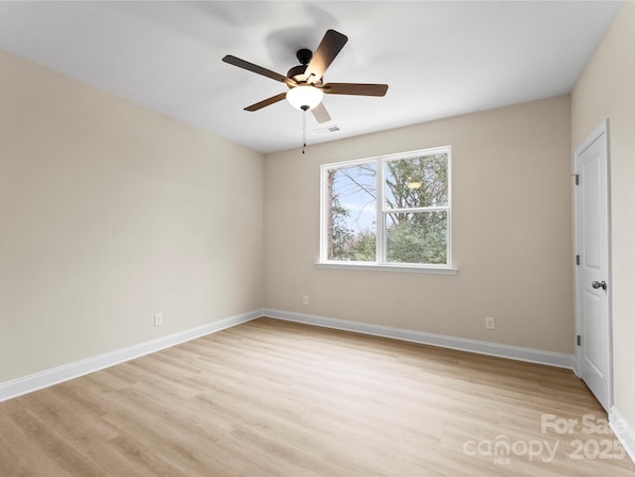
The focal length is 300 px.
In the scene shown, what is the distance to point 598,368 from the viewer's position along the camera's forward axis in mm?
2404

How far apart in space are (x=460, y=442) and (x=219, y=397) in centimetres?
174

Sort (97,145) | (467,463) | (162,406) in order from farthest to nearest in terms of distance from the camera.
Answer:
1. (97,145)
2. (162,406)
3. (467,463)

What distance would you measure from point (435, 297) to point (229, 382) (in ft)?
8.17

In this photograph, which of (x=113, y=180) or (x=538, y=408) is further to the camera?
(x=113, y=180)

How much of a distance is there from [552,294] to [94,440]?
4024 mm

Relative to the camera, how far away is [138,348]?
128 inches

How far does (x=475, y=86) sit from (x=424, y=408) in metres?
2.85

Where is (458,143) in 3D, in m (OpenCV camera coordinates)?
(1.65, -1.11, 3.58)

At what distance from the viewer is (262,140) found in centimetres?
439

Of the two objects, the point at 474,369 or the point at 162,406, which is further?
the point at 474,369

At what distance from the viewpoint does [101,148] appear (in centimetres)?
295

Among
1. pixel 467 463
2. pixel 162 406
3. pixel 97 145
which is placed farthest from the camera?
pixel 97 145

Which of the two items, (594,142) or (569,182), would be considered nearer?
(594,142)

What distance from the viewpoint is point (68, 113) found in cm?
271

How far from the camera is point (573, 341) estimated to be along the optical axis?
9.85 ft

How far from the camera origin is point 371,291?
13.5ft

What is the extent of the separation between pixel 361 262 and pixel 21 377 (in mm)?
3660

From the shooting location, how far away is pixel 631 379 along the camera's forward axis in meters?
1.84

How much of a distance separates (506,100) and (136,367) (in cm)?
462

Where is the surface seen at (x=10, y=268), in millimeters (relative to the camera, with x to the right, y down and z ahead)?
(-2437, 241, 2346)

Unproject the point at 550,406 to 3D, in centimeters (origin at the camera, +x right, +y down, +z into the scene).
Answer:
(174, 126, 232)

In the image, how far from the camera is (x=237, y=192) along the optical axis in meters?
4.57
